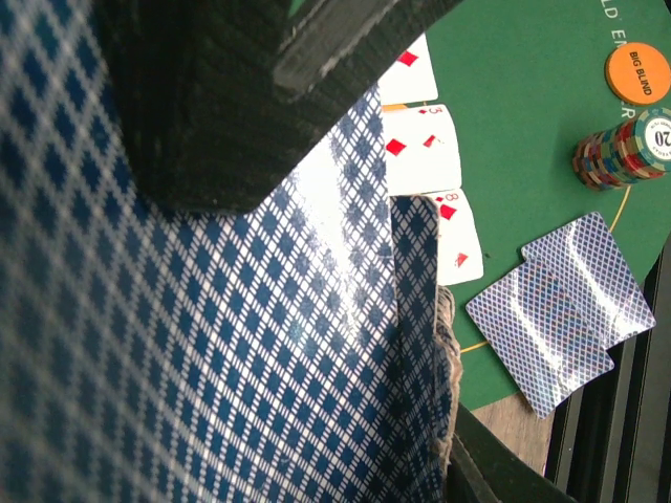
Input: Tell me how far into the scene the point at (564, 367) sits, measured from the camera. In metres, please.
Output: 0.258 meters.
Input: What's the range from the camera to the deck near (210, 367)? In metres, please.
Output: 0.052 meters.
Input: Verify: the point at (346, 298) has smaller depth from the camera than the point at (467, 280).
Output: Yes.
